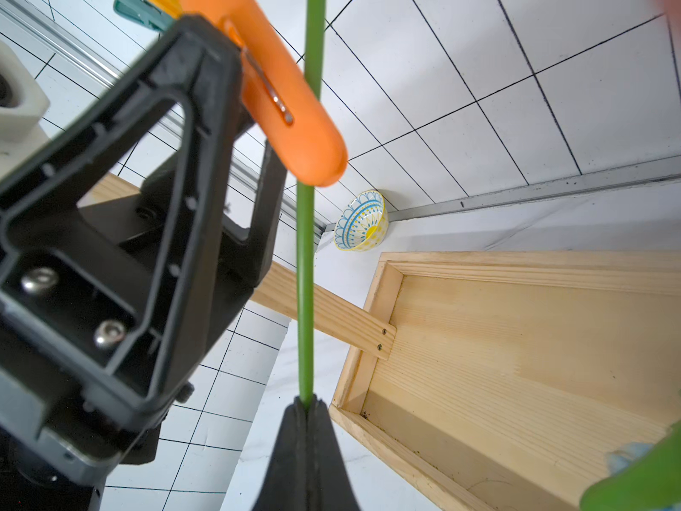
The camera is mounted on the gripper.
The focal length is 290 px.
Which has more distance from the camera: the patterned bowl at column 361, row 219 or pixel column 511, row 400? The patterned bowl at column 361, row 219
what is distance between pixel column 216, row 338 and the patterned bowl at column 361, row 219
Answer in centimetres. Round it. 49 centimetres
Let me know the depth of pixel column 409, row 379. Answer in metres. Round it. 0.39 metres
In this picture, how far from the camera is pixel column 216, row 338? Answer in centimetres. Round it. 10 centimetres
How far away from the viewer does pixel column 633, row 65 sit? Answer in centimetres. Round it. 26 centimetres
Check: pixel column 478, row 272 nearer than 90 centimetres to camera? Yes
